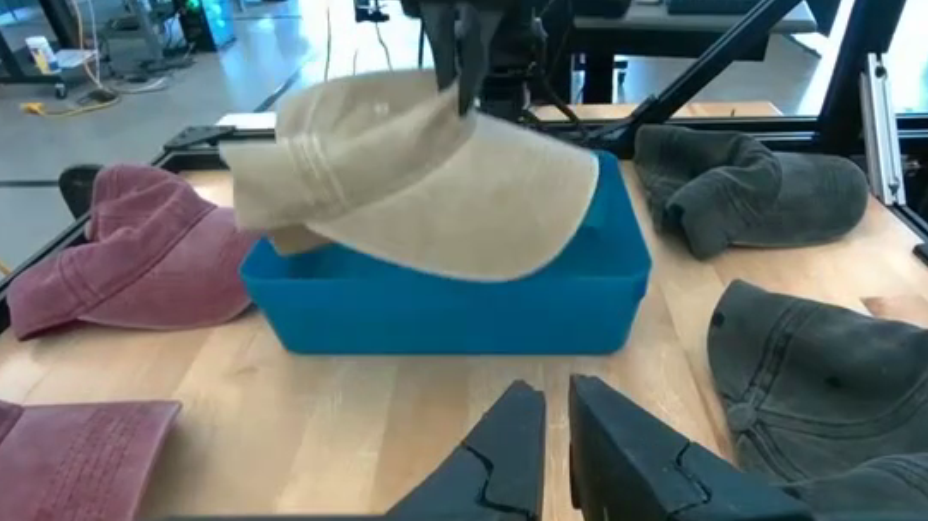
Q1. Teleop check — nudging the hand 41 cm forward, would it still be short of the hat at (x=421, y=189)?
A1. no

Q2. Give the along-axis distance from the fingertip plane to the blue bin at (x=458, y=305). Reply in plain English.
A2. Ignoring sideways offset, the blue bin at (x=458, y=305) is ahead of the fingertips along the tool axis by 21.4 cm.

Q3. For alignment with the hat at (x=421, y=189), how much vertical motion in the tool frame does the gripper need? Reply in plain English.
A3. Seen from the wrist camera, the hat at (x=421, y=189) sits off the gripper axis vertically, at 1.0 cm up.

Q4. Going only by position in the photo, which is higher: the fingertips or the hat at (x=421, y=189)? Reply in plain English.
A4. In the photo, the hat at (x=421, y=189) appears higher than the fingertips.

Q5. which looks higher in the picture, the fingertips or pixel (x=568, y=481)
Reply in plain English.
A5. In the picture, the fingertips appear higher than pixel (x=568, y=481).

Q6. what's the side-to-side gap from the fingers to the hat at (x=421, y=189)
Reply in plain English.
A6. The sideways correction needed to align the end effector with the hat at (x=421, y=189) is 5.0 cm left.

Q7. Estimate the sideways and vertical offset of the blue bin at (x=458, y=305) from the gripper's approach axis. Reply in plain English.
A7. To center the blue bin at (x=458, y=305) on the tool axis, the gripper moves 3.5 cm left and 6.5 cm down.

